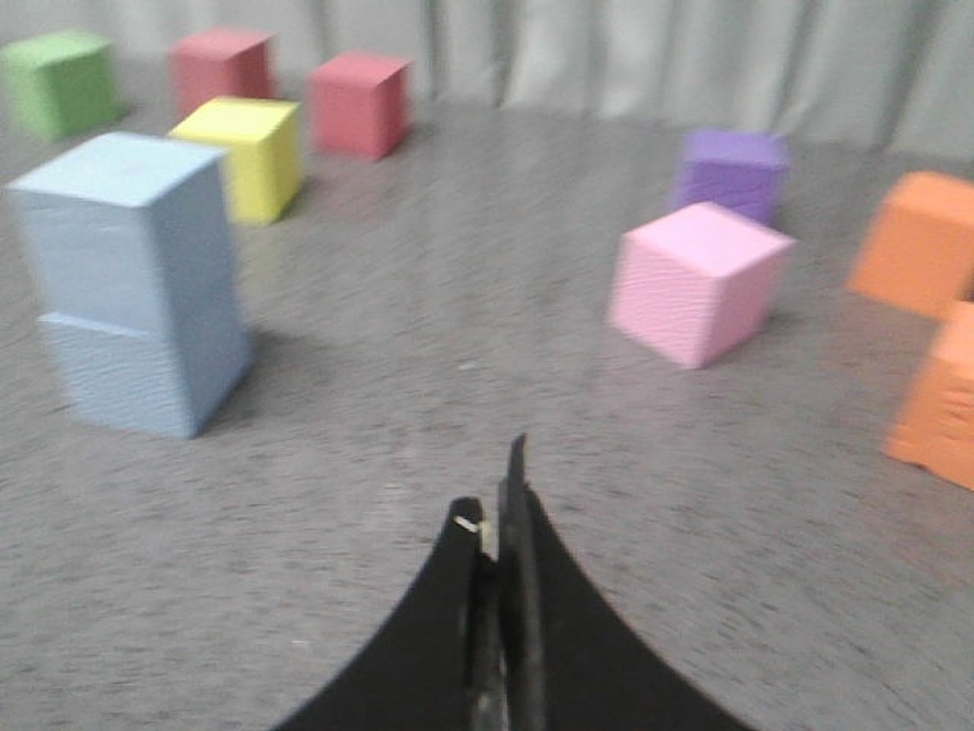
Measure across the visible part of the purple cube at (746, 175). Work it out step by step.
Real size ~ 6.5 cm
Opposite edges: (682, 165), (782, 182)
Size in pixels = sqrt((782 - 682)**2 + (182 - 165)**2) = 101 px
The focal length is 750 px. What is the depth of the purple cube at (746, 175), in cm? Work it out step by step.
Distance = focal length * real size / size in pixels = 750 * 6.5 / 101 = 48.3 cm
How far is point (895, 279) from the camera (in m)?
0.464
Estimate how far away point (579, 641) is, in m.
0.075
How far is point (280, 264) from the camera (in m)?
0.486
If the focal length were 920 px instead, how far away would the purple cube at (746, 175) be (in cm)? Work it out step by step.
Distance = focal length * real size / size in pixels = 920 * 6.5 / 101 = 59.2 cm
